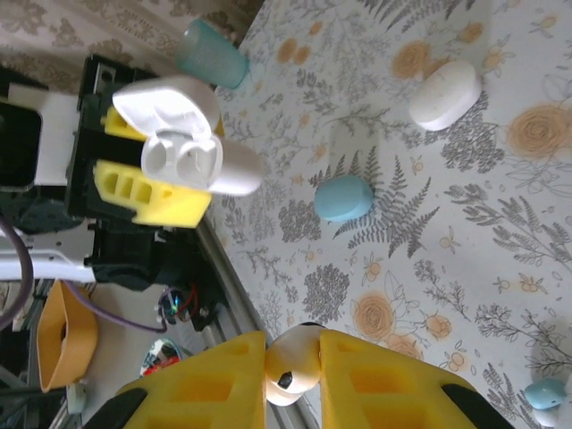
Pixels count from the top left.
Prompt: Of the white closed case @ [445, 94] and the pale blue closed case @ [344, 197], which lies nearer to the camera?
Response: That's the white closed case.

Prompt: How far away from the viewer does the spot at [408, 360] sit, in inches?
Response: Looks like 2.8 inches.

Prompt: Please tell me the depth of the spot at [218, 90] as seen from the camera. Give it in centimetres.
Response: It's roughly 62.8 centimetres from the lens.

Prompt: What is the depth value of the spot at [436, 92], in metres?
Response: Roughly 0.287 metres from the viewpoint.

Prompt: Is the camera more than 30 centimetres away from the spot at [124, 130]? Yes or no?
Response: no

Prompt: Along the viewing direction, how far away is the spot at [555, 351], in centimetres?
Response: It's 21.6 centimetres away.

